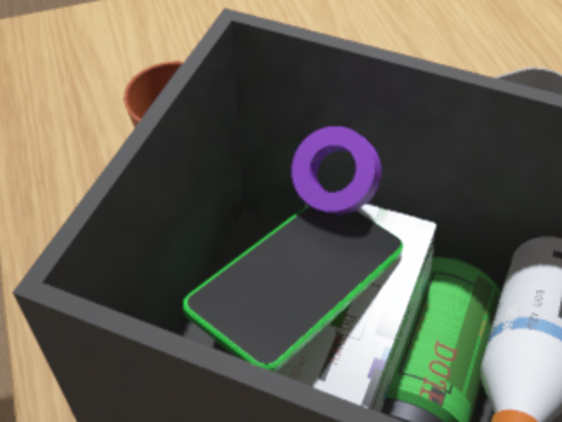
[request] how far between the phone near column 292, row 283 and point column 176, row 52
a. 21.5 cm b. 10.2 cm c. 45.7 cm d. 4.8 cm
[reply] c
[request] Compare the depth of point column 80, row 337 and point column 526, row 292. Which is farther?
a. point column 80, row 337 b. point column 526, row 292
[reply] b
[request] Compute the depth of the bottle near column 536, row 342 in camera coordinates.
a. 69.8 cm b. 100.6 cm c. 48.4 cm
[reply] c
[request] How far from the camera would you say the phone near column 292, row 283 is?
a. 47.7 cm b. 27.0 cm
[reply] a
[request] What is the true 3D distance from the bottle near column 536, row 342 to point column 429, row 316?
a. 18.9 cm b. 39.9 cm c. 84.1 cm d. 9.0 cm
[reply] d
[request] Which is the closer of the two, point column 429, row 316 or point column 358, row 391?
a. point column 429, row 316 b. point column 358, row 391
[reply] b
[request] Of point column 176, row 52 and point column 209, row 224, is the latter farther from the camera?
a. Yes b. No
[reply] b
